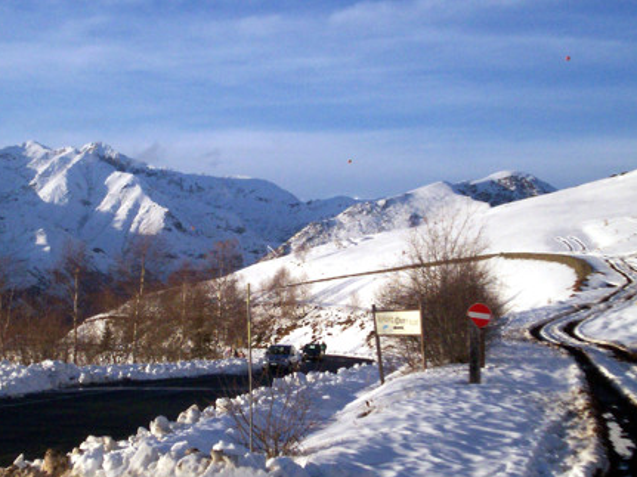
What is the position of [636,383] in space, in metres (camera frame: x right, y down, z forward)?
(7.30, 3.38, 19.12)

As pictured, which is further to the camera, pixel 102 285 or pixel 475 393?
pixel 102 285

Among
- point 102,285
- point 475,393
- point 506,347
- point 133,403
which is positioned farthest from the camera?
point 102,285

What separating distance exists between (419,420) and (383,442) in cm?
191

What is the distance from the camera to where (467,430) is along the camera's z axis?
12.1m

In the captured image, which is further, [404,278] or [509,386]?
[404,278]

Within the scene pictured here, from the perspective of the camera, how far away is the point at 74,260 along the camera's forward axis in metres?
45.8

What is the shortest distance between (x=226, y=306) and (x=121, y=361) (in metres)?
7.22

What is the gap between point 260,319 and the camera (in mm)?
59304

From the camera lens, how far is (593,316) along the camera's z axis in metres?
44.6

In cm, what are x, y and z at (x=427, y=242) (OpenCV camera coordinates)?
(356, 17, 2668)

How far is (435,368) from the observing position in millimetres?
21915

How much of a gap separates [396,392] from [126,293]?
35821 mm

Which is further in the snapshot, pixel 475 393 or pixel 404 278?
pixel 404 278

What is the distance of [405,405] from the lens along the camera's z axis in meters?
14.3

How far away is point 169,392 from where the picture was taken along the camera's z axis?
2448cm

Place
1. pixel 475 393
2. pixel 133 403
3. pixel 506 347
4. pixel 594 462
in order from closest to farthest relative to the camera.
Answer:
pixel 594 462 → pixel 475 393 → pixel 133 403 → pixel 506 347

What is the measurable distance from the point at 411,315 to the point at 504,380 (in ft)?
9.51

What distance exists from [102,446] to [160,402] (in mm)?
12639

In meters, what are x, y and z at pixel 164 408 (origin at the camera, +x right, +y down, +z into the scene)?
(-3.93, 4.37, 19.76)

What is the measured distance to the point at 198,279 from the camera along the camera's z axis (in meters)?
50.6

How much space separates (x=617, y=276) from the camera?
69.4 metres

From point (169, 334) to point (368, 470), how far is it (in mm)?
39589
